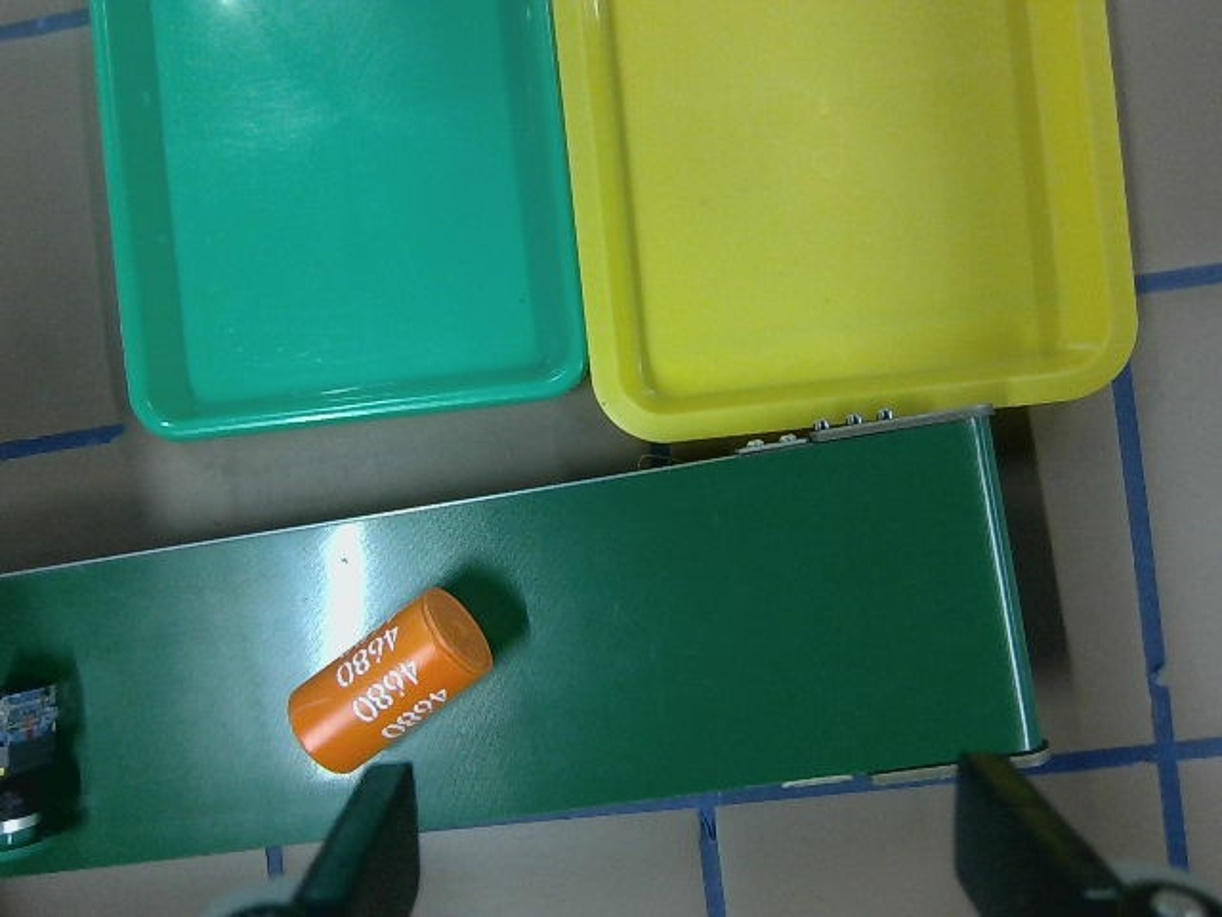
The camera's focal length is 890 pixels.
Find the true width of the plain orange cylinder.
4.7 centimeters.
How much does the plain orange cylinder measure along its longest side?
9.6 centimeters.
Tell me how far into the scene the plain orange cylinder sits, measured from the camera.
39.2 centimeters.
